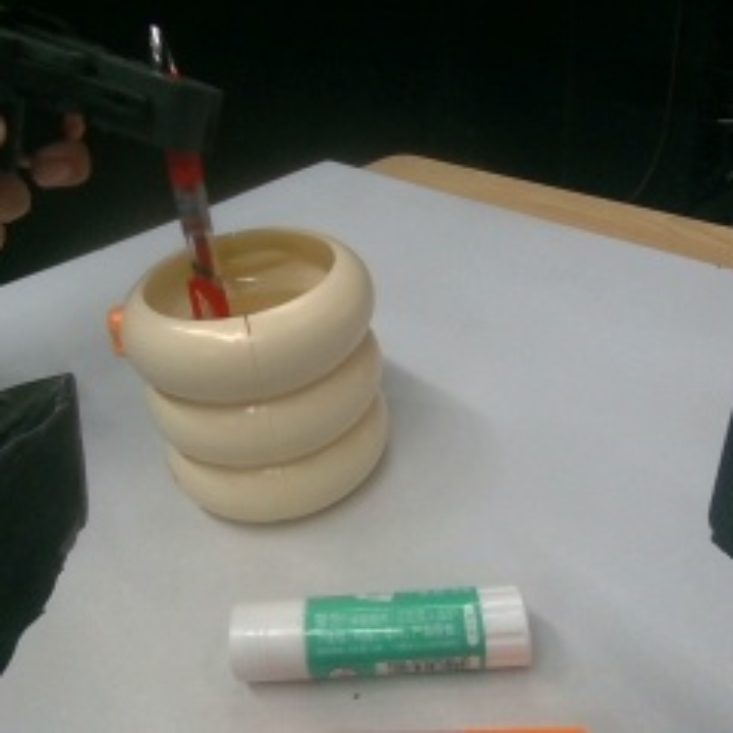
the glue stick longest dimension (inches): 4
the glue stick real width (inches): 1
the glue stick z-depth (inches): 8
